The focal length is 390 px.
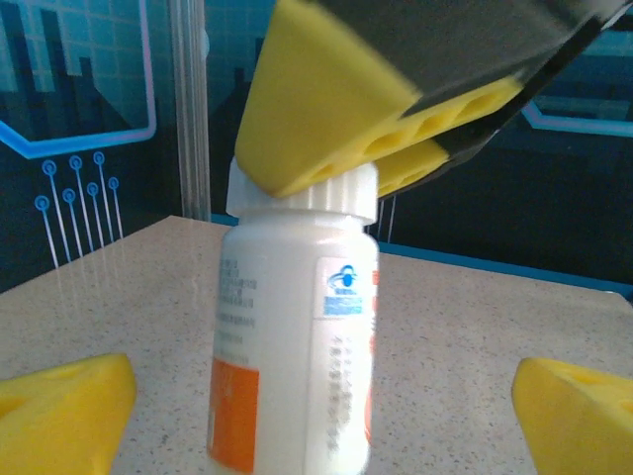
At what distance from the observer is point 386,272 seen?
20.97 inches

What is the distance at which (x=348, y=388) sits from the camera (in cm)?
9.3

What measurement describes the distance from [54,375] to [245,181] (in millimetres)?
60

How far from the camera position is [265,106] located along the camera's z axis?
87 millimetres

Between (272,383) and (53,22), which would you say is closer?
(272,383)

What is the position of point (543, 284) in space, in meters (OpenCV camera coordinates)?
(0.315, 0.066, 0.530)

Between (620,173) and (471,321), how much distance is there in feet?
1.027

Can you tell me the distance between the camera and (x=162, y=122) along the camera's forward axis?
0.631 m

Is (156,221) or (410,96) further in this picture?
(156,221)

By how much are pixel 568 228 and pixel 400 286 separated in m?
0.281

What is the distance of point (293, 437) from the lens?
0.290 feet

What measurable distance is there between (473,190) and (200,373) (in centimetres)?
46.5

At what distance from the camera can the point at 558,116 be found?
1.706 feet

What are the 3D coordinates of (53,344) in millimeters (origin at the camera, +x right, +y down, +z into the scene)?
(-241, 99, 350)

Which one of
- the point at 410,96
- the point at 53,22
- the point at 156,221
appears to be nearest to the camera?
the point at 410,96

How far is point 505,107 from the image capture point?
0.403 feet

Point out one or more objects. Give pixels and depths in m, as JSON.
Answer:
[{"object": "white pill bottle", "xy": [298, 337], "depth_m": 0.090}]

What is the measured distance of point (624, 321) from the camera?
451 millimetres
